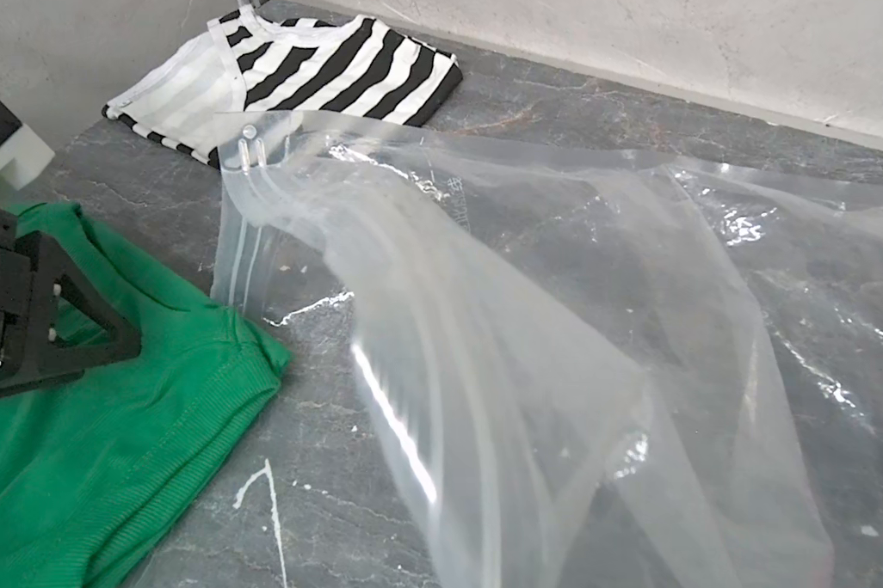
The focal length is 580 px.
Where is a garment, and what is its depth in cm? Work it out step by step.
Location: (256, 66)
Edge pixels: (105, 107), (431, 46)
Size in the image = √((431 − 105)² + (107 − 46)²) = 332 px
True size ≈ 27.6 cm
Distance = focal length × true size ÷ size in the image = 580 × 27.6 ÷ 332 = 48.2 cm
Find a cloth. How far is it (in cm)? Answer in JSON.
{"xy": [15, 499], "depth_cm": 27.5}
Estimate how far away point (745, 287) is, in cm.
34.5
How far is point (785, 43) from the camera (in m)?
0.427
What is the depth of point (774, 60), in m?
0.438
